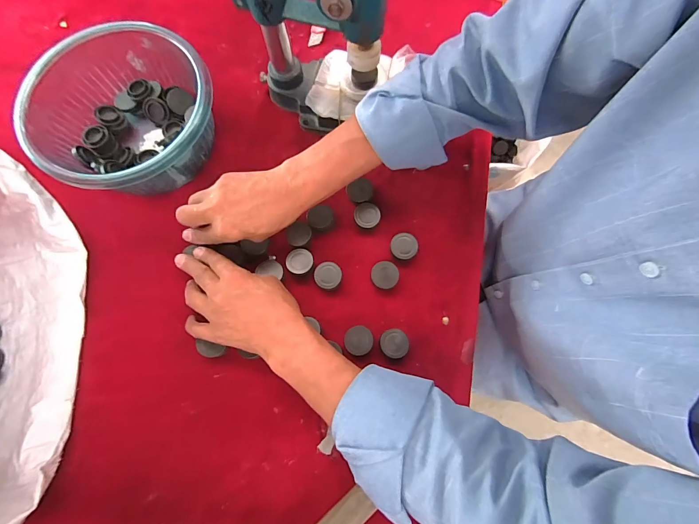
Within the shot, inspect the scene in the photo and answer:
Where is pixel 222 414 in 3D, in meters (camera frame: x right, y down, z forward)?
(-0.144, 0.174, 0.376)

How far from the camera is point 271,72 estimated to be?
1.432ft

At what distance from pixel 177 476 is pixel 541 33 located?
0.54 meters

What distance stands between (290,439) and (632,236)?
0.37m

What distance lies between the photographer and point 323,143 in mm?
354

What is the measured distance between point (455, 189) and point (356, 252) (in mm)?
157

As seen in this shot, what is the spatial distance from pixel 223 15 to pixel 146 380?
538mm

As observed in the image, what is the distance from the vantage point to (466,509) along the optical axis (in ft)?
0.75

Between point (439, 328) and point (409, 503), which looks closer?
point (409, 503)

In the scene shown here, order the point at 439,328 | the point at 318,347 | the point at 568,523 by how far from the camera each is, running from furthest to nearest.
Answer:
the point at 439,328 > the point at 318,347 > the point at 568,523

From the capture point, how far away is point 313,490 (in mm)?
345

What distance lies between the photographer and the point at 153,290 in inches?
16.56

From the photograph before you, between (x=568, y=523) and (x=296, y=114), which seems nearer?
(x=568, y=523)

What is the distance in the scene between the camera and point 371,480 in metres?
0.27

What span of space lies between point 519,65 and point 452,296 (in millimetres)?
240

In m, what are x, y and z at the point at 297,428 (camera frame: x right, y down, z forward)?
(-0.058, 0.185, 0.367)

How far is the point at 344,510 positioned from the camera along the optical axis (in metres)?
0.32

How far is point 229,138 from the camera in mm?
454

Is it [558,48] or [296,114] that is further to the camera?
[296,114]

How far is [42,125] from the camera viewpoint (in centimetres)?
39.0

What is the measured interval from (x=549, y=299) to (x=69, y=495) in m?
0.54

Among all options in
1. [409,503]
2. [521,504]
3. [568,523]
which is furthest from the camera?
[409,503]

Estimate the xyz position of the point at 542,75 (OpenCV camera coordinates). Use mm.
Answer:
(152, -146, 260)
